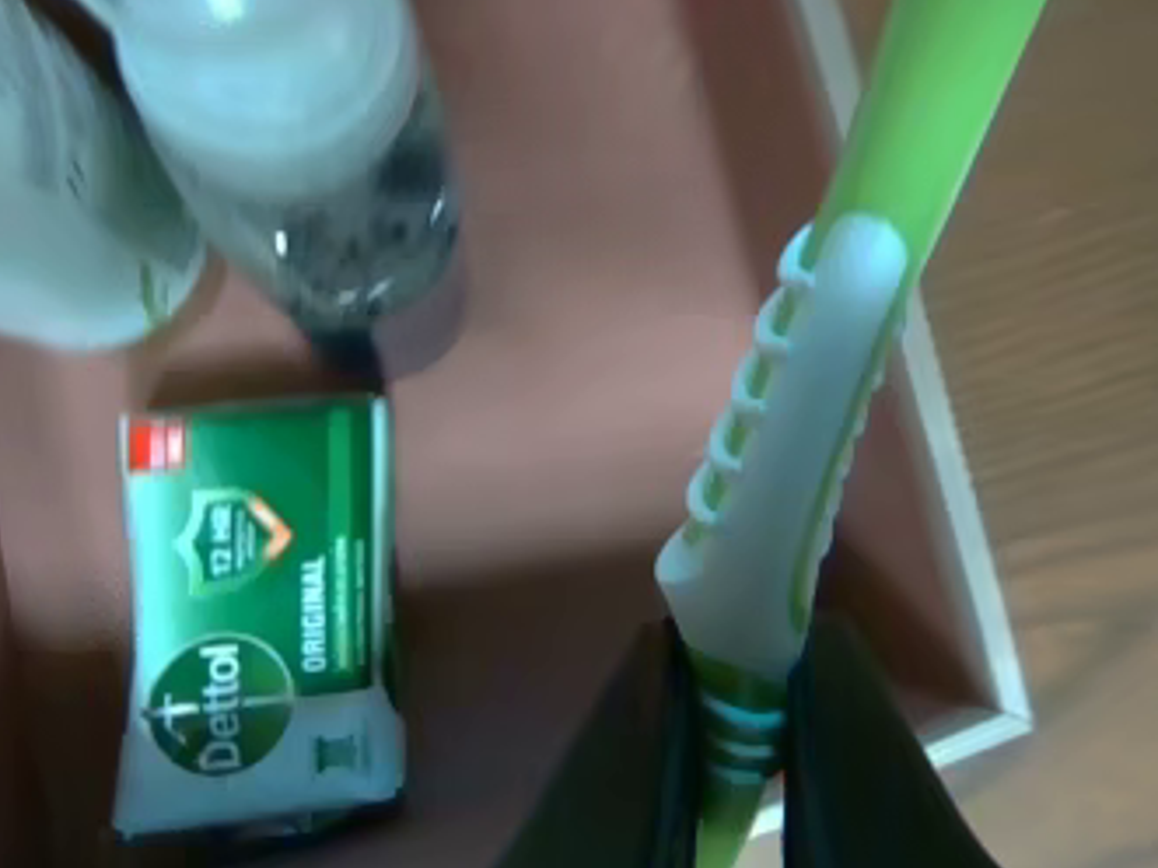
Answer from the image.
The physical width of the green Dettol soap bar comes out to 5.0 cm.
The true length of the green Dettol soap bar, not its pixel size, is 8.3 cm.
